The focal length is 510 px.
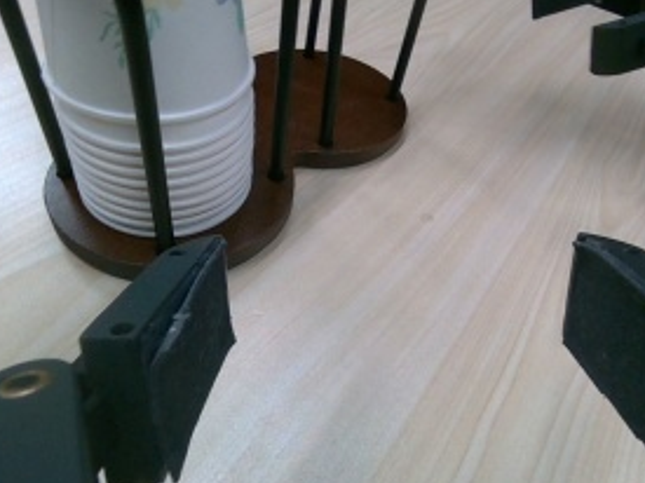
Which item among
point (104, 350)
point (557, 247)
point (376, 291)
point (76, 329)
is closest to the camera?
point (104, 350)

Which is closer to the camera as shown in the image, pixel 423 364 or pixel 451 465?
pixel 451 465

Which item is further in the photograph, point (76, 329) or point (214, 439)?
point (76, 329)

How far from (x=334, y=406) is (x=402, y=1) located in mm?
373

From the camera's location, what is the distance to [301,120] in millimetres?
275

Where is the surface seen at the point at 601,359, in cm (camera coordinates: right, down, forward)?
(4.8, 2.1, 8.5)

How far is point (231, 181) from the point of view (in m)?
0.206

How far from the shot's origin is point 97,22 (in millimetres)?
150

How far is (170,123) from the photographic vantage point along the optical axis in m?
0.173

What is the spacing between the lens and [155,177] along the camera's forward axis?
16.8cm

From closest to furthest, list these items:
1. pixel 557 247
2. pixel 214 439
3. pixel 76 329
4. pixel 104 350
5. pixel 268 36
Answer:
1. pixel 104 350
2. pixel 214 439
3. pixel 76 329
4. pixel 557 247
5. pixel 268 36

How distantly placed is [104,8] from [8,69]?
0.628 ft

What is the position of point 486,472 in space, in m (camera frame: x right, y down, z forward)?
(0.055, 0.078, 0.169)

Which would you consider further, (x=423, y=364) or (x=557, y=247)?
(x=557, y=247)

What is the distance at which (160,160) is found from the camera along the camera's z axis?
16.4cm

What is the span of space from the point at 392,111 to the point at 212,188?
136mm

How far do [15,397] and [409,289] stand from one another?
6.82 inches

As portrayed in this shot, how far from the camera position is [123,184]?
0.630 ft

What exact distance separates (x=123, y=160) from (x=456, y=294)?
0.143 m

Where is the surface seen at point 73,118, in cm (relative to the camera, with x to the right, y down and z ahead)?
(-8.6, -4.3, 17.9)

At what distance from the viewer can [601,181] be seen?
0.945ft

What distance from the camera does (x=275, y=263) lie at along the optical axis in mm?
220
